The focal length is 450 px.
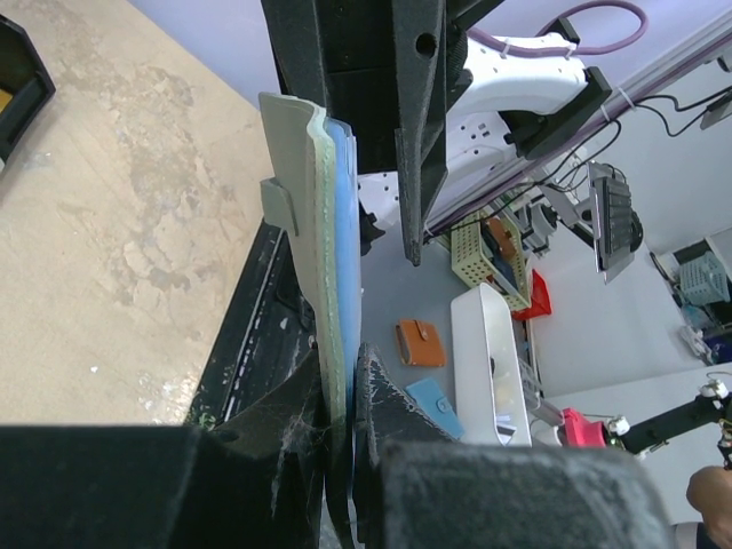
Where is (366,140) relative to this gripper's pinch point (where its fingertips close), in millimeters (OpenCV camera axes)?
(6, -91, 64)

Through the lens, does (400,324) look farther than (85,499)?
Yes

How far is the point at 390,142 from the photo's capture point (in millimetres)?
214

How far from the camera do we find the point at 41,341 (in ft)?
1.264

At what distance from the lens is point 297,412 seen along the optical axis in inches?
3.40

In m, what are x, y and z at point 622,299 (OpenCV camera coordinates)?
(1.608, 0.133, 2.828)

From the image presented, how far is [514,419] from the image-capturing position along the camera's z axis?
0.778 metres

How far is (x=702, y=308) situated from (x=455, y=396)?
2.597 metres

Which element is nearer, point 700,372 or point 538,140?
point 538,140

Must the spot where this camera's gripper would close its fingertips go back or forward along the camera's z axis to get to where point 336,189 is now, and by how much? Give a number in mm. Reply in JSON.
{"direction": "back", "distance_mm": 62}

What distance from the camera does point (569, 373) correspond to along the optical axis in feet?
9.363

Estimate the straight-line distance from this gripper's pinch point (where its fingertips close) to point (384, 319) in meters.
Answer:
0.598

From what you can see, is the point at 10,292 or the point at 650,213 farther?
the point at 650,213

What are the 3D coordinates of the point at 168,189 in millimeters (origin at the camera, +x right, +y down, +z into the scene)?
(-255, -112, 556)

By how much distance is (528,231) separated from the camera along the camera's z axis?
146.2 cm

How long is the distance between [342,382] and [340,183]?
0.042 m

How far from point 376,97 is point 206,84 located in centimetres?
61.1

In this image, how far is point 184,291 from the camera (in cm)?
51.0

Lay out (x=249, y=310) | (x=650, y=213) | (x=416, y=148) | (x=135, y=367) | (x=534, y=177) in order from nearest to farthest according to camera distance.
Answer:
(x=416, y=148), (x=135, y=367), (x=249, y=310), (x=534, y=177), (x=650, y=213)

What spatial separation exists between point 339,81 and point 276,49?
0.110ft

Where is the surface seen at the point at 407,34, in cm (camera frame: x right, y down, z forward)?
(1.3, -9.0, 16.3)

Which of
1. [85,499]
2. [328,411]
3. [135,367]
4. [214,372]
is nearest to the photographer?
[85,499]

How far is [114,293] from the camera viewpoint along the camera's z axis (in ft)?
1.477

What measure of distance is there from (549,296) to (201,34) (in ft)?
10.112

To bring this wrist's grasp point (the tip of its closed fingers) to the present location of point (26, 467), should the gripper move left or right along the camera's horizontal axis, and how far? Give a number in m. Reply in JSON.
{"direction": "left", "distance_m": 0.016}

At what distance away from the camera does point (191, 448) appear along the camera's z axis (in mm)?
35

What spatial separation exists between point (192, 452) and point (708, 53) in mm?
877
